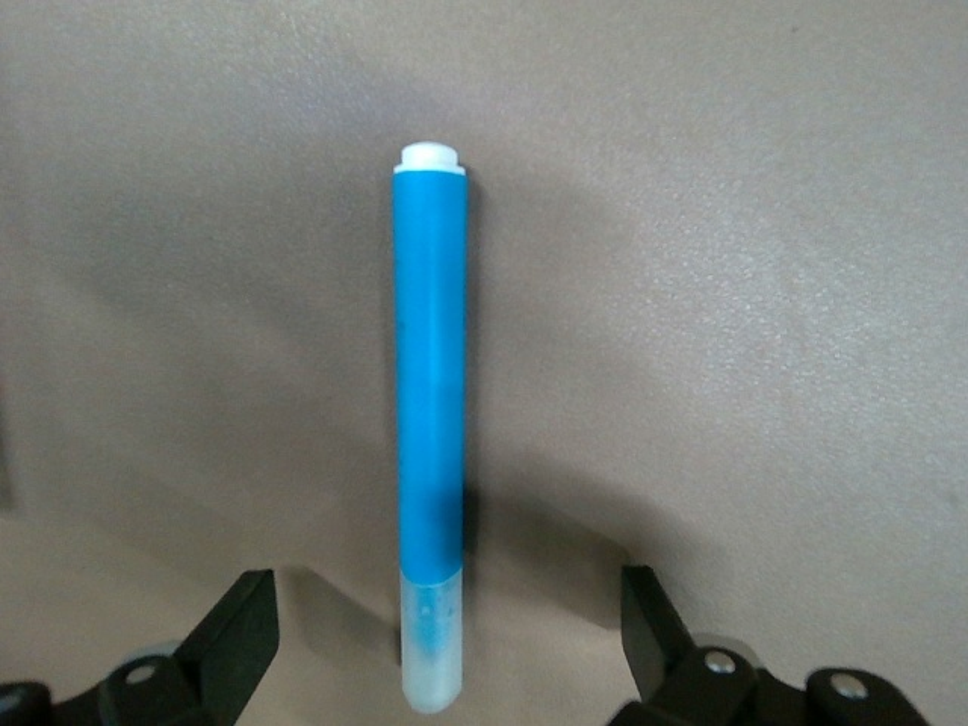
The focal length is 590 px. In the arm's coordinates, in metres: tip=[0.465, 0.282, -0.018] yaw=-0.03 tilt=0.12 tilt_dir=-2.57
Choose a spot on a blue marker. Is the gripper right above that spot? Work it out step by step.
Blue marker: at (428, 177)
Spot straight below the gripper: (448, 578)
Gap right in the image ≈ 0.003 m
Gap up in the image ≈ 0.104 m
Image right, in the arm's axes = (cos(yaw), sin(yaw)) = (cos(-0.03), sin(-0.03)) = (1.000, -0.030)
Image up, in the arm's axes = (-sin(yaw), cos(yaw)) = (0.030, 1.000)
Move = gap right × image right + gap up × image up = 0.003 × (1.000, -0.030) + 0.104 × (0.030, 1.000) = (0.006, 0.104) m
Goal = tip + move = (0.465, 0.282) + (0.006, 0.104) = (0.471, 0.386) m
Distance to move = √(0.006² + 0.104²) = 0.104 m
Lined up (within 0.02 m)? 0.104 ≥ 0.02, so no
